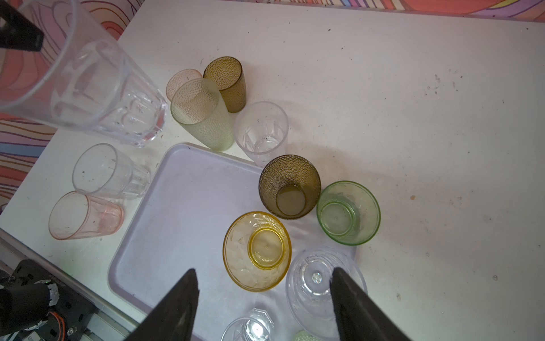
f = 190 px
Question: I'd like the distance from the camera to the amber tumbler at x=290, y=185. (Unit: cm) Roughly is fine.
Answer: 33 centimeters

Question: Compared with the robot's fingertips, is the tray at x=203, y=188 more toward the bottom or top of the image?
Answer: top

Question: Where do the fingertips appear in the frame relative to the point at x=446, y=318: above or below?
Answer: above

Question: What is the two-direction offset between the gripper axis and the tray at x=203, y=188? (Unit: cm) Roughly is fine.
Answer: 11 centimeters left, then 11 centimeters down

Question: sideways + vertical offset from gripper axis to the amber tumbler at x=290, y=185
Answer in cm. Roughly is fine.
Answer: 5 centimeters right, then 8 centimeters down

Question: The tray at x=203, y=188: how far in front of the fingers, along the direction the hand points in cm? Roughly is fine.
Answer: 25 centimeters

